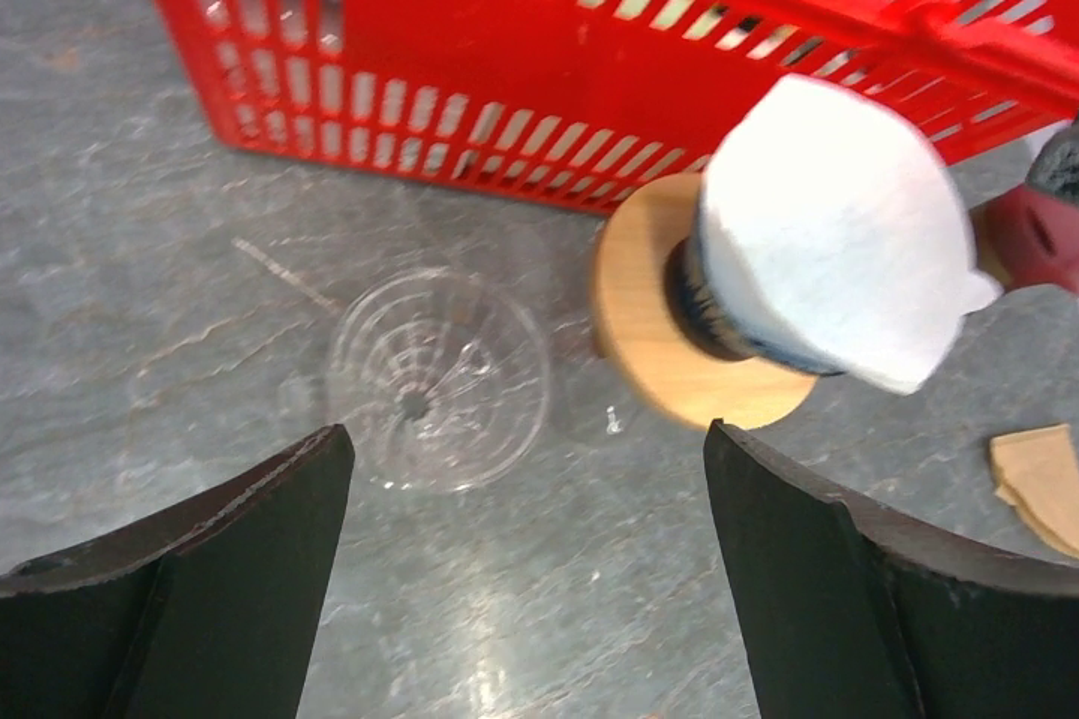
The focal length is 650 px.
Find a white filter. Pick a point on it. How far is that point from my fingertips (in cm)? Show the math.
Where the fingertips would meet: at (528, 442), depth ≈ 14.9 cm
White filter: at (845, 280), depth ≈ 21.0 cm
Ahead = object depth − fingertip depth = 21.0 − 14.9 = 6.1 cm
Right of the fingertips ≈ 10.3 cm
Down from the fingertips ≈ -4.5 cm
Straight-line distance = √(ahead² + right² + down²) = √(6.1² + 10.3² + (-4.5)²) = 12.8 cm
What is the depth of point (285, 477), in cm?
10.8
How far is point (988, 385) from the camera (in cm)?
55.5
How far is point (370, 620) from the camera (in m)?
0.339
